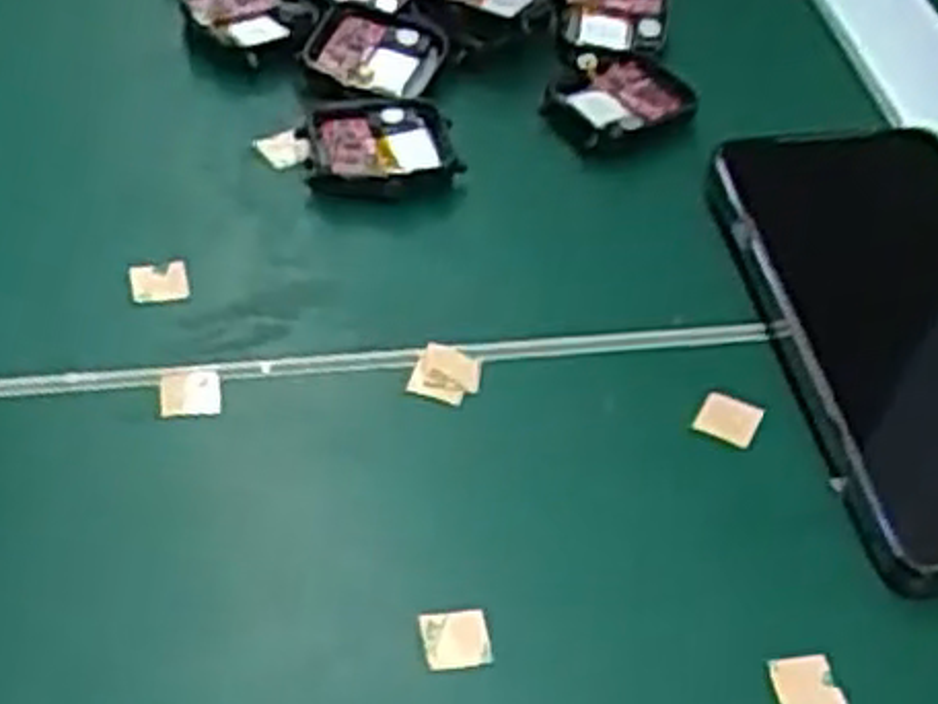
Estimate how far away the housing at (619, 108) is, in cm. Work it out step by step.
Edges: (544, 115), (685, 82)
Actual size ≈ 4.7 cm
Size in pixels = √((685 − 544)² + (115 − 82)²) = 145 px
Focal length ≈ 1340 px
Depth = focal length × actual size / size in pixels = 1340 × 4.7 / 145 = 43.4 cm
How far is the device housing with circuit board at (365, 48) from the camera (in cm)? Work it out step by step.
Edges: (306, 42), (441, 68)
Actual size ≈ 4.5 cm
Size in pixels = √((441 − 306)² + (68 − 42)²) = 137 px
Depth = focal length × actual size / size in pixels = 1340 × 4.5 / 137 = 44.0 cm
